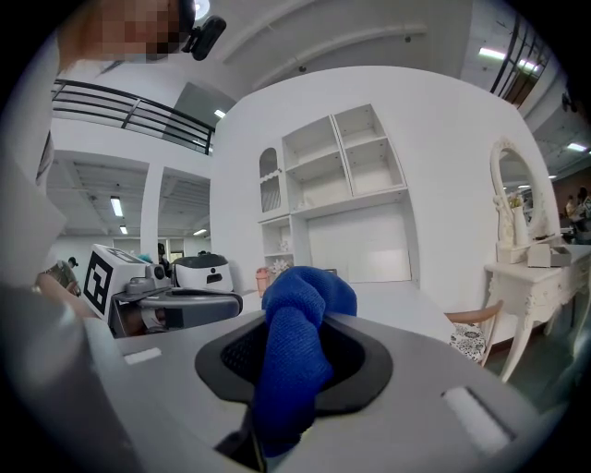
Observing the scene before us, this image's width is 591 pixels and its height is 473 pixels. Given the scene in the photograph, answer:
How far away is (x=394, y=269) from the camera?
776 millimetres

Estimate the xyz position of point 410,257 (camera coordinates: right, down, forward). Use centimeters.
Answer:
(68.9, 10.5, 70.7)

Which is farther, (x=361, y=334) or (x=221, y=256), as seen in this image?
(x=221, y=256)

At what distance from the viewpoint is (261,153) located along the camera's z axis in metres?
1.045

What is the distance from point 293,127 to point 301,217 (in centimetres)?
97.9

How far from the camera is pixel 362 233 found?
91.3 centimetres

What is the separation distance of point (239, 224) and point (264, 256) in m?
0.728

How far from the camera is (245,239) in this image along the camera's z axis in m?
1.497

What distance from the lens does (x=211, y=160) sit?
1.982 metres

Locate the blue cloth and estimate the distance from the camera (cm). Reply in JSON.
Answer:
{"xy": [295, 355], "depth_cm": 5.8}

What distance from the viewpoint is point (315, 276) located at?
106 mm

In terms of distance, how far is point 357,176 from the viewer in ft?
3.010

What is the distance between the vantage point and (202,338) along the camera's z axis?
5.4 centimetres

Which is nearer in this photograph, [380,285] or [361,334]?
[361,334]

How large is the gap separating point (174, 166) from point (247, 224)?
1493mm

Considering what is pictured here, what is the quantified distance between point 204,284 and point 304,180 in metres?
1.282

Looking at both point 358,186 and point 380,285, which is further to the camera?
point 358,186

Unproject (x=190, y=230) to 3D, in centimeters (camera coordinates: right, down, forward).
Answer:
(-348.3, -31.4, 393.2)
